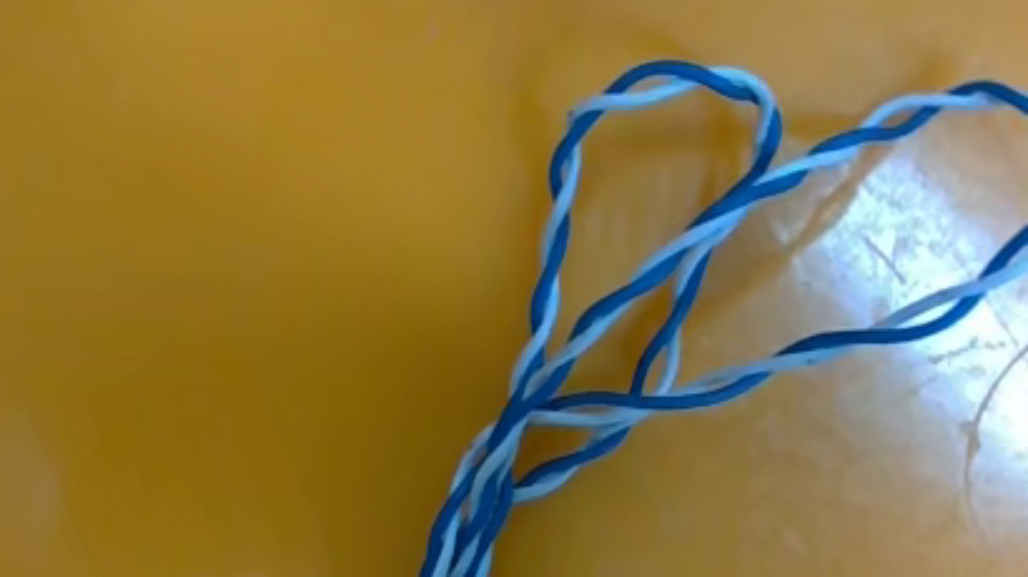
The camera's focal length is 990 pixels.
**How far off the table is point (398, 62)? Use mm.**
0

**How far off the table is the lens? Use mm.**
86

